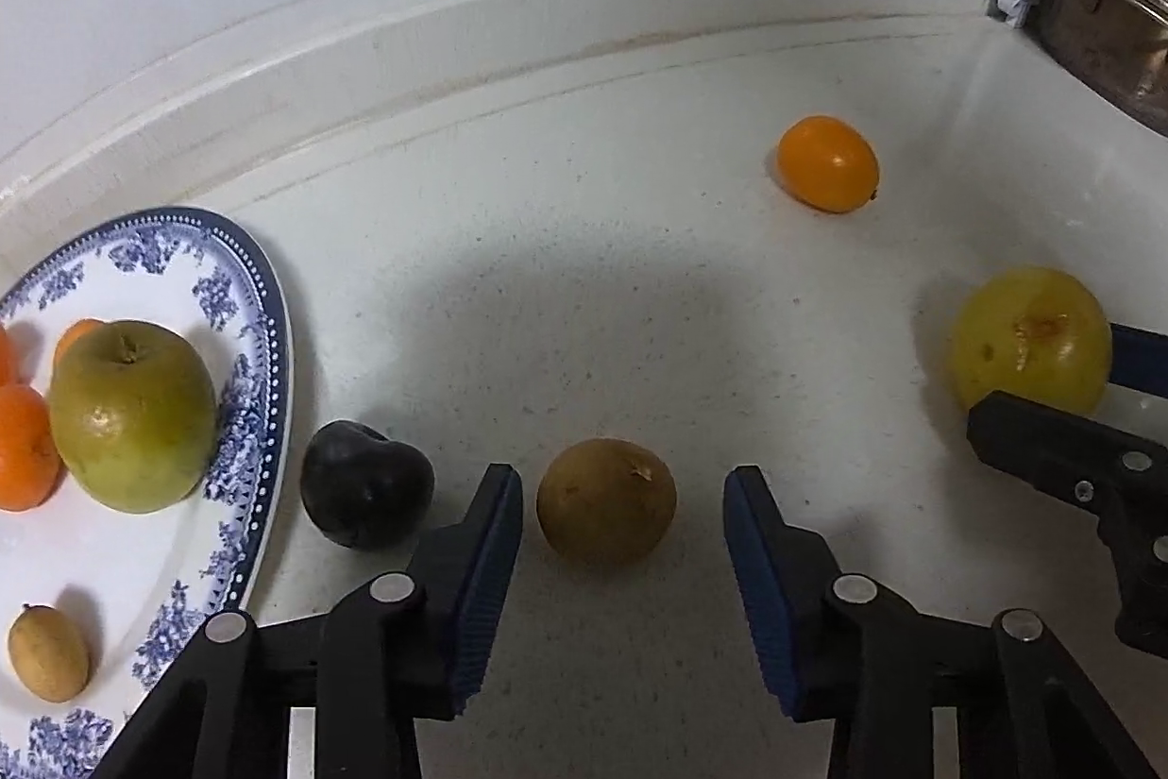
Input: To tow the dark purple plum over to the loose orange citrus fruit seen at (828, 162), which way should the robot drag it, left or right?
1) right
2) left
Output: 1
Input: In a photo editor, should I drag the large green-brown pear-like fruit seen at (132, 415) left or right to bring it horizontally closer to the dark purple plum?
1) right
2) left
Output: 1
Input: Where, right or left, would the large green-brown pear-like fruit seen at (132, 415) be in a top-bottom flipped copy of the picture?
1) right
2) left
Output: 2
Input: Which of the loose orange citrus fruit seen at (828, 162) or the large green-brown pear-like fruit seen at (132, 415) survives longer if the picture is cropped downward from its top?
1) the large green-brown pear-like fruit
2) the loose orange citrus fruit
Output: 1
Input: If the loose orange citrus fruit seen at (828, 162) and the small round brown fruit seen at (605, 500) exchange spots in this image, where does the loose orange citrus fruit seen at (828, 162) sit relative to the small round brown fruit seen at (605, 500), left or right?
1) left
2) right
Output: 1
